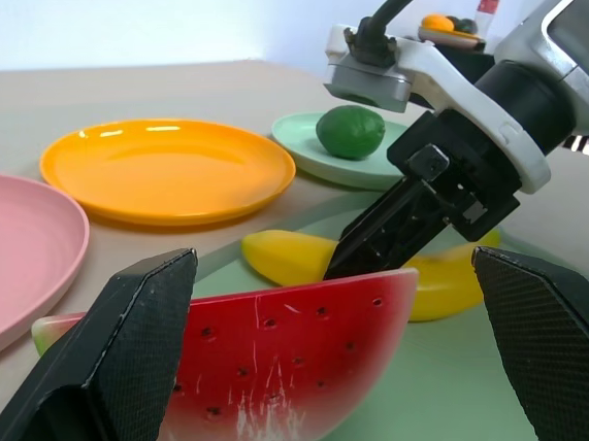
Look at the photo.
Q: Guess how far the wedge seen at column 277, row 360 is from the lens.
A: 13.0cm
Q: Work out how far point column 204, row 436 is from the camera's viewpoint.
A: 12.9cm
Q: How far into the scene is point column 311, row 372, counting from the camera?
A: 13.6cm
